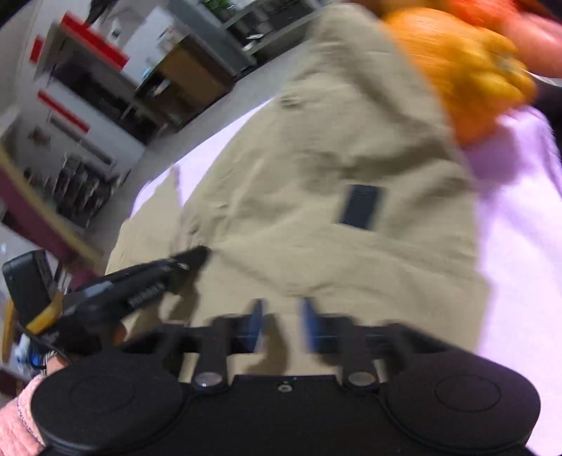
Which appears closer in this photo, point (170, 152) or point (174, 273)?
point (174, 273)

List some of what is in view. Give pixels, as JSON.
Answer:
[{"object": "pink sleeve", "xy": [18, 414]}, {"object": "orange fruit", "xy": [467, 70]}]

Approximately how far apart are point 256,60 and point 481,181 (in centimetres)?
217.8

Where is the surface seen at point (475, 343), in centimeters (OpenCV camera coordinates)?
(10.9, 5.8, 11.3)

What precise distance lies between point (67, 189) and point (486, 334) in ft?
16.904

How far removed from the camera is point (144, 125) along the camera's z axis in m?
3.374

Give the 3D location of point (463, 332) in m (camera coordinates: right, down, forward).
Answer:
(0.102, 0.052, 0.120)

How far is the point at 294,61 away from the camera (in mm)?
1454

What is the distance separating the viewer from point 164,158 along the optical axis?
2.125 m

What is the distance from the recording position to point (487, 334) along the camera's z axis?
11.2 cm

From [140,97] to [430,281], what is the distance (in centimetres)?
259.5

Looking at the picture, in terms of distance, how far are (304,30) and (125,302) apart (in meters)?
2.157

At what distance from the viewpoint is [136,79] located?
6.309ft

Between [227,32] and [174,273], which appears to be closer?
[174,273]

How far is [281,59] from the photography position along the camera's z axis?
5.267 feet

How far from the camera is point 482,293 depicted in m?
0.122

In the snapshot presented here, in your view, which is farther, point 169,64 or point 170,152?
point 170,152

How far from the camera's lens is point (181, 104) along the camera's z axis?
1.905m
